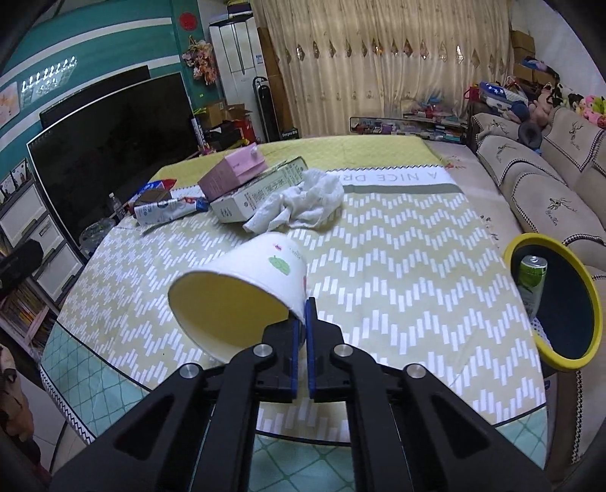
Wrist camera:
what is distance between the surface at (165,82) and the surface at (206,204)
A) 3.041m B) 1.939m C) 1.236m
B
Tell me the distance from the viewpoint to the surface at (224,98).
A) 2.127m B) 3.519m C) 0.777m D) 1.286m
A
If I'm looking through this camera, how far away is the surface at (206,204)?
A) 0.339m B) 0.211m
A
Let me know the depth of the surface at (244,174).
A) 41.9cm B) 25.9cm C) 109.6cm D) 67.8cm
B
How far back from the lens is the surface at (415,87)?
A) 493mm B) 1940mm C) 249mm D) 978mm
B
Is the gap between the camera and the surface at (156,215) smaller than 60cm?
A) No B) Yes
B
